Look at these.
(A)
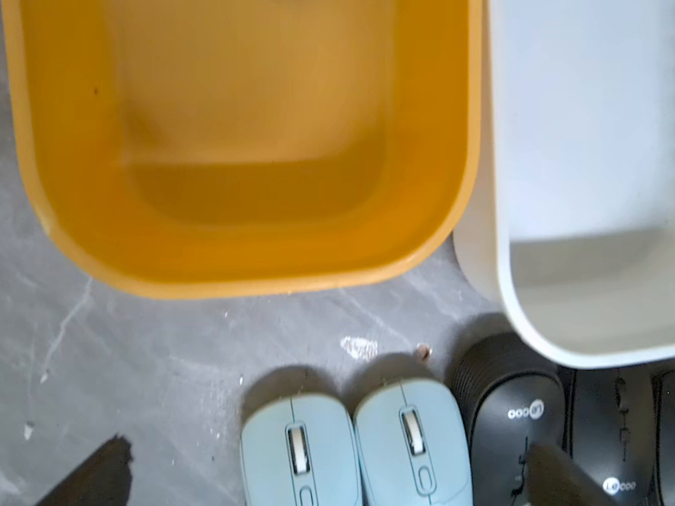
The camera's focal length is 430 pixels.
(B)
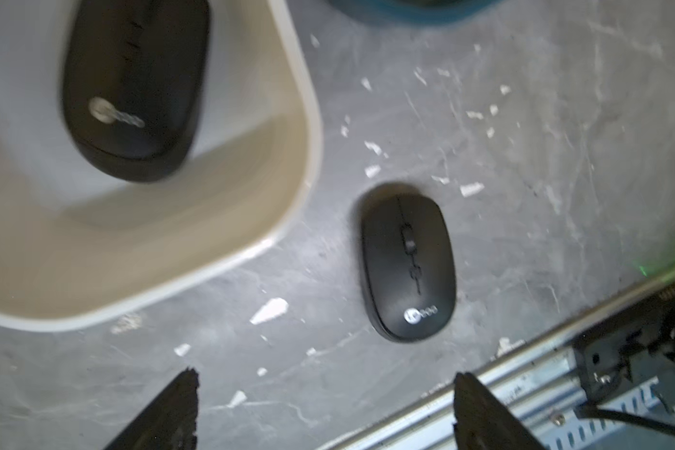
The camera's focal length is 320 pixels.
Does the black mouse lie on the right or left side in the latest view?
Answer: Left
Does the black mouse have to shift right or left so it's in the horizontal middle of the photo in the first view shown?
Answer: Left
